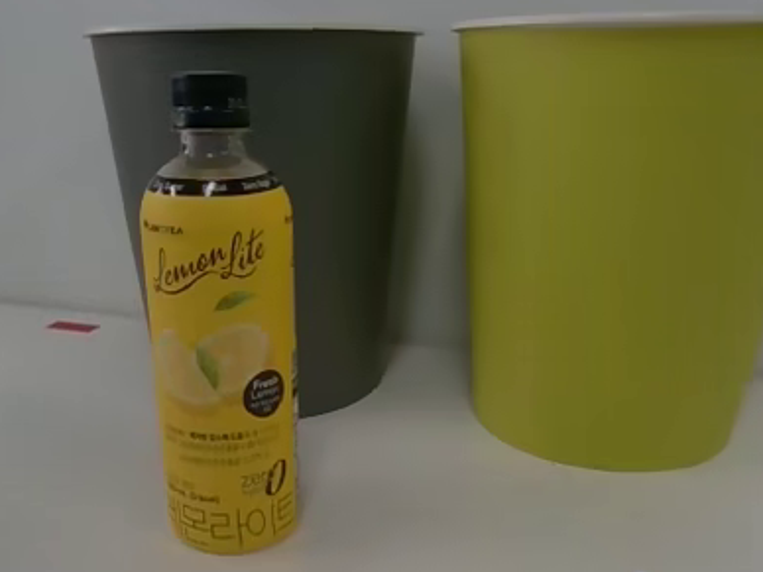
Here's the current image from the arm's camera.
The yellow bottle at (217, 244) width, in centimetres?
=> 5.9
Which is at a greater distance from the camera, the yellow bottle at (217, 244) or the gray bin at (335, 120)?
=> gray bin
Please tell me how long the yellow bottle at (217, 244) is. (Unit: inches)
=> 8.0
